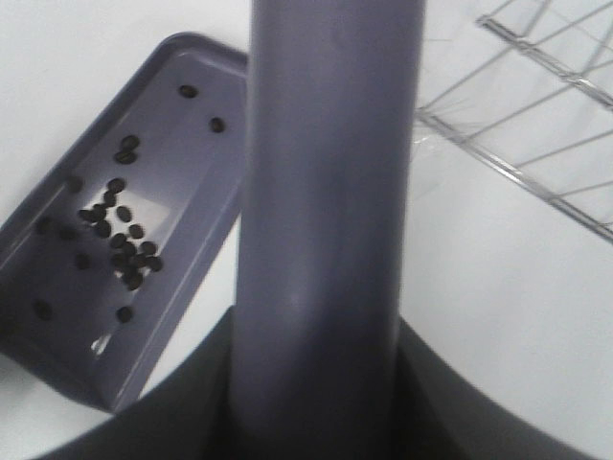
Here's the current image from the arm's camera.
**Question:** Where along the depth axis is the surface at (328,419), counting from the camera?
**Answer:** 7.9 cm

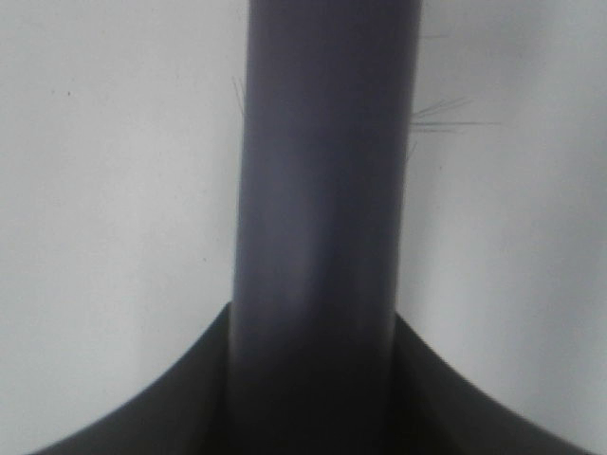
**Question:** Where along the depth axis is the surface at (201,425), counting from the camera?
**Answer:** 6.9 cm

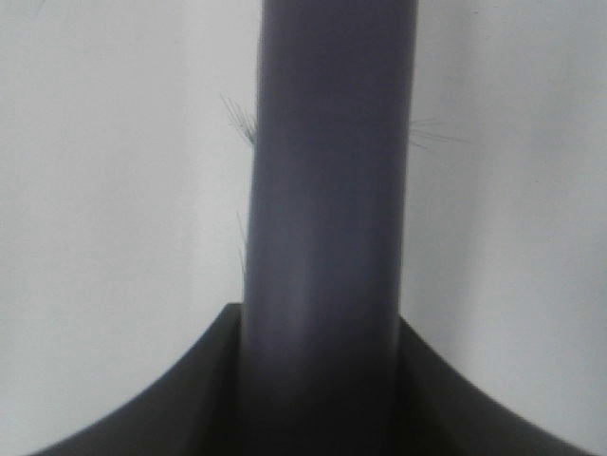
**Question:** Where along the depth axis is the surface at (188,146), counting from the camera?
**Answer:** 25.6 cm

